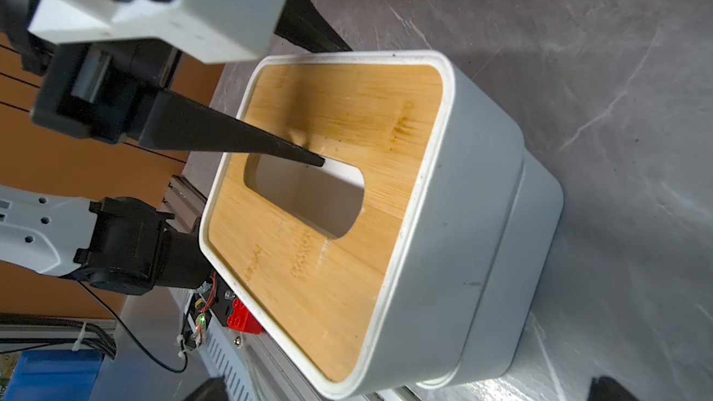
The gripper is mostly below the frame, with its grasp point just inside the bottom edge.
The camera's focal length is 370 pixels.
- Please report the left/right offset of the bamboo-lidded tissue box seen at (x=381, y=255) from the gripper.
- Left by 11 millimeters
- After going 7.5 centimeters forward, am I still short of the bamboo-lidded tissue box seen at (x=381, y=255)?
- No
